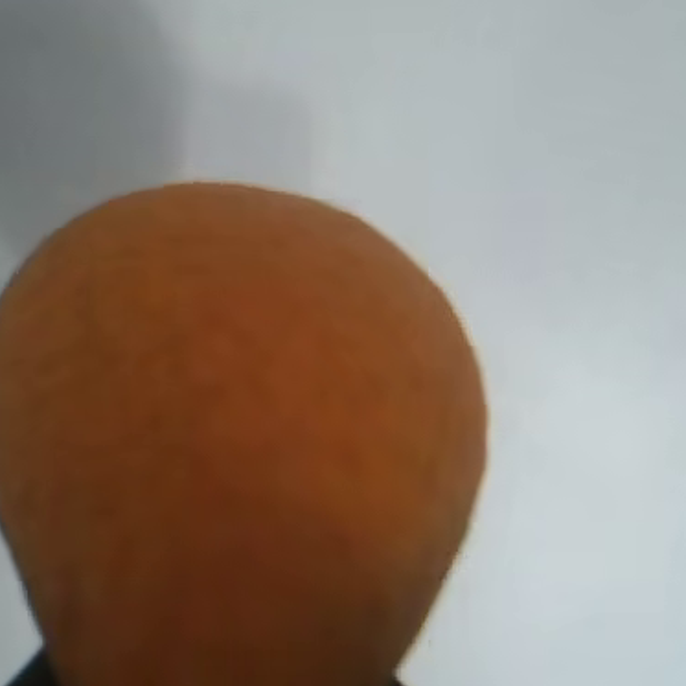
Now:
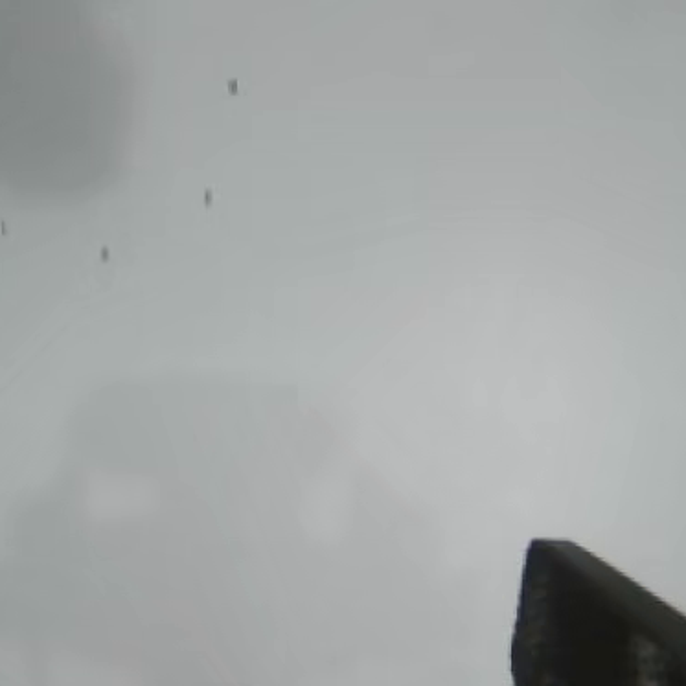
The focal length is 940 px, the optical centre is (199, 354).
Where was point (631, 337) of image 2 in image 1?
out of view
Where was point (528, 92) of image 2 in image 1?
out of view
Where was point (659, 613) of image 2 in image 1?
on the gripper
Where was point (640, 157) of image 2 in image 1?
out of view
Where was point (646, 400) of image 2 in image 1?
out of view
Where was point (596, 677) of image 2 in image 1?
on the gripper
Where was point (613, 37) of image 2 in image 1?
out of view
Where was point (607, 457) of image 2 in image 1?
out of view
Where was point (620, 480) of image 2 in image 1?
out of view
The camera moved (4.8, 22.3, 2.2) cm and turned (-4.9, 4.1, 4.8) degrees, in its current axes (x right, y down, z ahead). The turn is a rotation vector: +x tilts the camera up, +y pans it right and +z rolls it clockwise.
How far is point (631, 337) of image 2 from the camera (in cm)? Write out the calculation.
Same point in image 1: out of view, so can't triangulate
Depth ≈ 29.5 cm
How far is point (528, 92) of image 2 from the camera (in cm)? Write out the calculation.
Same point in image 1: out of view, so can't triangulate
Depth ≈ 28.9 cm
